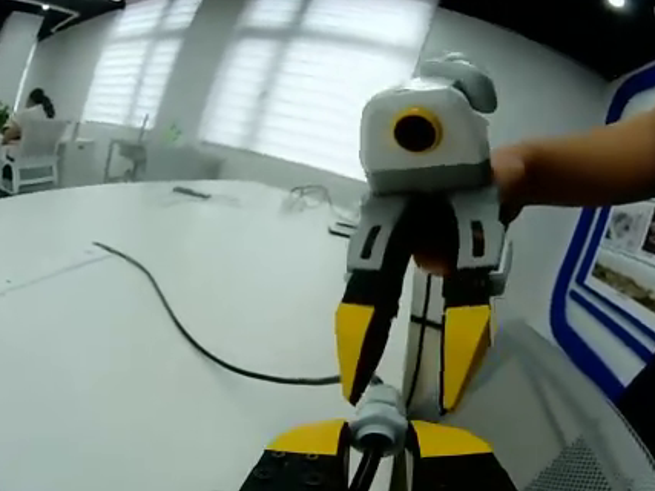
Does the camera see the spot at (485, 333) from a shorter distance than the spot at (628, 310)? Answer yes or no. yes
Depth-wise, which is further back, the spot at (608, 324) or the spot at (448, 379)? the spot at (608, 324)
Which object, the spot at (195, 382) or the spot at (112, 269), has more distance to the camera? the spot at (112, 269)
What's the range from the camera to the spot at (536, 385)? 9.6 inches
